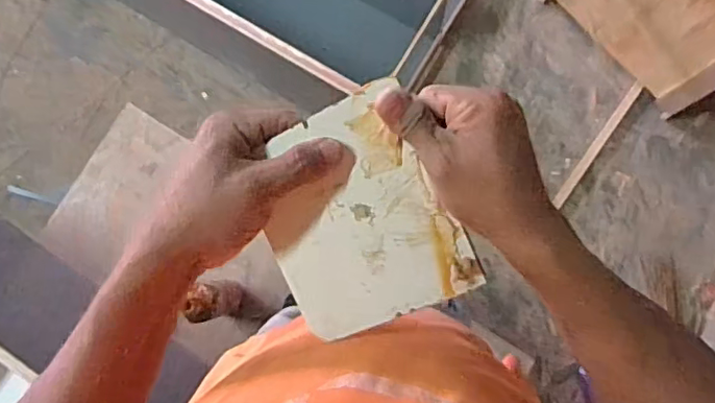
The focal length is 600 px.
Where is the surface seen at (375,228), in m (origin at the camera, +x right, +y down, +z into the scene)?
(0.012, 0.017, 0.392)

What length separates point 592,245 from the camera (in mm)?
2338

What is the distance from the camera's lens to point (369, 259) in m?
0.39

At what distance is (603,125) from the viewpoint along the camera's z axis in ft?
7.61

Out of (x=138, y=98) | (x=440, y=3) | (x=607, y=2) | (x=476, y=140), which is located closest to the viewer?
(x=476, y=140)

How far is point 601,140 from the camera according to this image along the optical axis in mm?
2338

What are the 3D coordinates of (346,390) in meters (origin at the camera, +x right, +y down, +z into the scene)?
(-0.006, 0.106, 0.337)

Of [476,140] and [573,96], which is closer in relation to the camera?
[476,140]

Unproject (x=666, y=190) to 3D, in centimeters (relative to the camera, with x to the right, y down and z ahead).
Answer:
(120.0, -4.2, 234.5)

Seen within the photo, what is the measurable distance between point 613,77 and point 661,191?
0.48 metres

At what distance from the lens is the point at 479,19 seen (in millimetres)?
2438

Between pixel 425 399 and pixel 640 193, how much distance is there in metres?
2.24

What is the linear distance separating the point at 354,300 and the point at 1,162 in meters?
2.52

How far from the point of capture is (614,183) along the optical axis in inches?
91.04

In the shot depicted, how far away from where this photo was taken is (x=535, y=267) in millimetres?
396

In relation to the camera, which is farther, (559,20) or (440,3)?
(559,20)

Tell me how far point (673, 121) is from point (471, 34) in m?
0.86

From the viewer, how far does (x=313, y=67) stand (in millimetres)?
1724

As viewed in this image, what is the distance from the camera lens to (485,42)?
2443 millimetres

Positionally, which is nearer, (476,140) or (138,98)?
(476,140)

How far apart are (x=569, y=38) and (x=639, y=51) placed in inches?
10.25

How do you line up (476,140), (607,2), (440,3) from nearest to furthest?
(476,140), (440,3), (607,2)

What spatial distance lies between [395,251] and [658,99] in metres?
2.25
